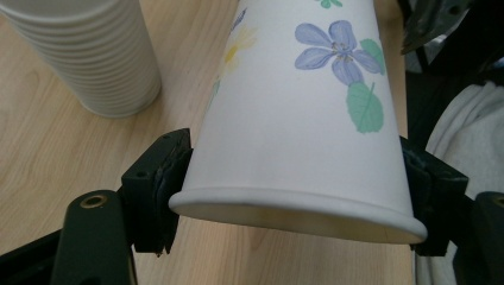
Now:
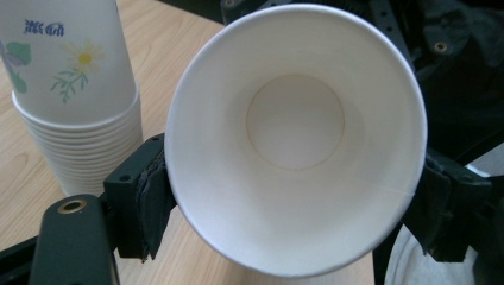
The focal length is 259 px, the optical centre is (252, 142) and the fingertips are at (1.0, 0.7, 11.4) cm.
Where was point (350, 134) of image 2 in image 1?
out of view
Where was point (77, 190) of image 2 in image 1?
[95, 101]
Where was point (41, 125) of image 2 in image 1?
[25, 21]
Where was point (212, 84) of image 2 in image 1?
out of view
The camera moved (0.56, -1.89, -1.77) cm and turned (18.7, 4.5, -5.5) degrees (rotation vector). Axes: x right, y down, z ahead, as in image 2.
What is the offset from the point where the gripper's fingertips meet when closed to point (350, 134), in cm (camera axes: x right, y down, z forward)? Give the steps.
Match in image 1: out of view, so can't triangulate
Depth ≈ 10.0 cm
Right of the camera = (x - centre x) × depth / focal length = (350 - 252) × 10.0 / 259 = 3.8 cm
Down from the camera = (y - centre y) × depth / focal length = (134 - 142) × 10.0 / 259 = -0.3 cm
Offset = (right, down, depth) - fingertips = (3.8, -0.3, 10.0) - (1.0, 0.7, 11.4) = (2.8, -1.0, -1.4) cm
Would closing now pinch that exact spot? maybe
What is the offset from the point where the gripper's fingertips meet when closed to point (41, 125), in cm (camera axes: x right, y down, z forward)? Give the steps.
Match in image 1: (25, 21)
Lens distortion: small
Without the rotation = (25, 21) rotated by (-18.7, -4.5, 5.5) degrees = (22, 88)
Parallax in y = 88 - 125 = -37 px
Pixels from centre = 88 - 142 = -54 px
Depth = (focal length × move down - pixels from centre × move ahead) / parallax = (259 × (-1.89) - (-54) × (-1.77)) / (-37) = (-489.51 - 95.58) / (-37) = -585.09 / (-37) = 15.8 cm
Right of the camera = (x - centre x) × depth / focal length = (41 - 252) × 15.8 / 259 = -12.9 cm
Down from the camera = (y - centre y) × depth / focal length = (125 - 142) × 15.8 / 259 = -1.0 cm
Offset = (right, down, depth) - fingertips = (-12.9, -1.0, 15.8) - (1.0, 0.7, 11.4) = (-13.9, -1.7, 4.4) cm
Would closing now pinch that exact spot? no
